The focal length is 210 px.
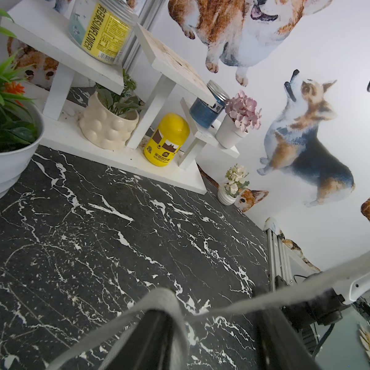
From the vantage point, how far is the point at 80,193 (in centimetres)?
38.9

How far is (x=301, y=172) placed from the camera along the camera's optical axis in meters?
0.65

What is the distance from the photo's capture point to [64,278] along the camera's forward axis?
0.967 feet

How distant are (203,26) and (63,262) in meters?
0.64

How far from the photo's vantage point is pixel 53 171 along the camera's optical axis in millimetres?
389

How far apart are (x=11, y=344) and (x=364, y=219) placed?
2.899ft

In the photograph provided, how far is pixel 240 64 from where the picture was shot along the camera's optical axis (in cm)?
59.9

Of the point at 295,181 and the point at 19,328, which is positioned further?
the point at 295,181

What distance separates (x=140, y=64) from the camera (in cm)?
67.4

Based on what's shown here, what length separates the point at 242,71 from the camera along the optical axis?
1.980 feet

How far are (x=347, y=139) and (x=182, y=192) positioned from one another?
52.7cm

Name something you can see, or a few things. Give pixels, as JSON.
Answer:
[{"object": "lace", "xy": [164, 296]}]

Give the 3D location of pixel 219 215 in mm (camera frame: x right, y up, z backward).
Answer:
(106, -86, -605)

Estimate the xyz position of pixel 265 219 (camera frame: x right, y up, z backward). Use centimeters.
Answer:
(31.3, -12.5, -75.5)

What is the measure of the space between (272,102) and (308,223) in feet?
1.40

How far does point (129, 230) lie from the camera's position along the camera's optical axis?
15.66 inches

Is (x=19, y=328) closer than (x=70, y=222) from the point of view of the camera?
Yes

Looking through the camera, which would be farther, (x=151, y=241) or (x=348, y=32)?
(x=348, y=32)
